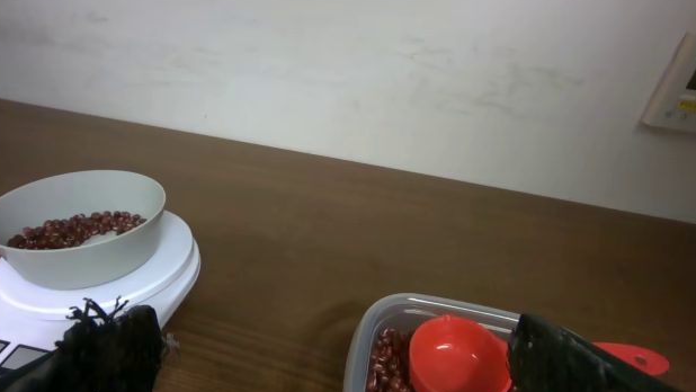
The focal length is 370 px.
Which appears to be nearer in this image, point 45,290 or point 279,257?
point 45,290

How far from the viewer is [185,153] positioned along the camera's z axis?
579 mm

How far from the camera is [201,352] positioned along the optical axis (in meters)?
0.278

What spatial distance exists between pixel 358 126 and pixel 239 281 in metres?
0.348

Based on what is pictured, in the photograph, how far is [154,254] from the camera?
1.005ft

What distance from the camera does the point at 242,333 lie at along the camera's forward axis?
29.8cm

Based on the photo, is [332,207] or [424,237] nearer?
[424,237]

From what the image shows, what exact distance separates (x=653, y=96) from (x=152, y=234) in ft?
2.153

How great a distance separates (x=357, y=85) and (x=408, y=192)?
18.7 cm

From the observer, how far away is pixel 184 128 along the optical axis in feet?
2.171

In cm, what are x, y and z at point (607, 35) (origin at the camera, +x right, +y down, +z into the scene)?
(35.4, -21.9, 49.9)

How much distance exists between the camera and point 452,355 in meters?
0.234

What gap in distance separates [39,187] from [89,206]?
4.2 centimetres

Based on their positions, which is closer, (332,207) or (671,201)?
(332,207)

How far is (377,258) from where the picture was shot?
16.12 inches

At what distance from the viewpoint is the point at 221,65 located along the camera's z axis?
1.967ft

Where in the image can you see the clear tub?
(394, 317)

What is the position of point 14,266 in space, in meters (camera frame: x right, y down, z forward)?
(-0.231, 0.049, 0.246)
